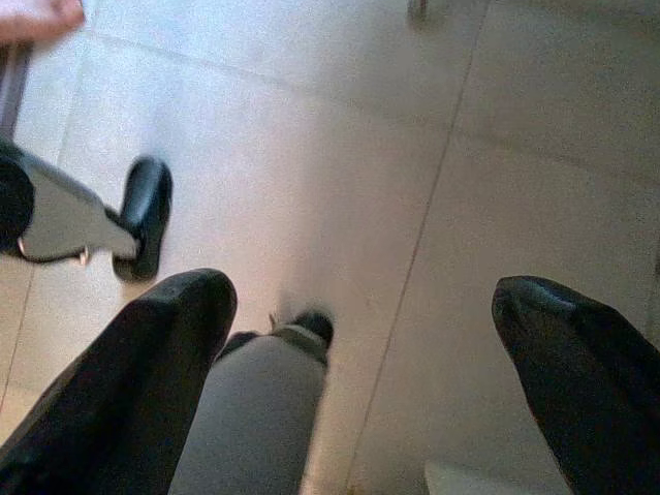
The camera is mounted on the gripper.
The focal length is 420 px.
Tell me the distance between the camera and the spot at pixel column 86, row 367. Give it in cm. 6.2
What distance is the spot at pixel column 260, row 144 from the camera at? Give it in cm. 59.9
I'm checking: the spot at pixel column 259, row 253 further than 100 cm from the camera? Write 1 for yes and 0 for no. 0
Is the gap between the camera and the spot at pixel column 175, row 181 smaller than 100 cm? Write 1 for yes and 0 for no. 1
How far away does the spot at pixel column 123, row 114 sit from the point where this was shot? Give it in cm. 61.1
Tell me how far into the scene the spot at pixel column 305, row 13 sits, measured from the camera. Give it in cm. 58.3
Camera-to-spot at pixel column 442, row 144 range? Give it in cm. 57.8
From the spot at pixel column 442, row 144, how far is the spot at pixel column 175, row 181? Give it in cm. 38.7
